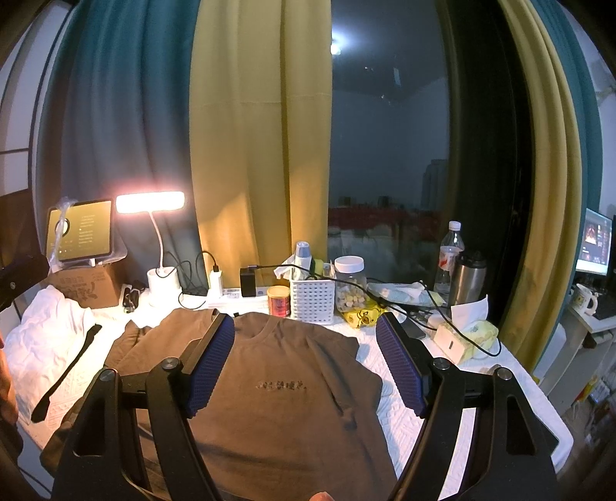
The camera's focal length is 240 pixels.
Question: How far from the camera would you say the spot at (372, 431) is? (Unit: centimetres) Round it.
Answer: 24 cm

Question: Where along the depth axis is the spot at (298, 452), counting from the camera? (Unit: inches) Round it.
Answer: 9 in

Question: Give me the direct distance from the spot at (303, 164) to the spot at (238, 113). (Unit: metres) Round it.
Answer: 0.17 m

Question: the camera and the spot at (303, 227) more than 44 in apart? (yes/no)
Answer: No

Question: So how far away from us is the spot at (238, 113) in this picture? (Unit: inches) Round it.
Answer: 16 in

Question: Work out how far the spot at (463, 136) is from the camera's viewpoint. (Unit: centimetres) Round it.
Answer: 70 cm

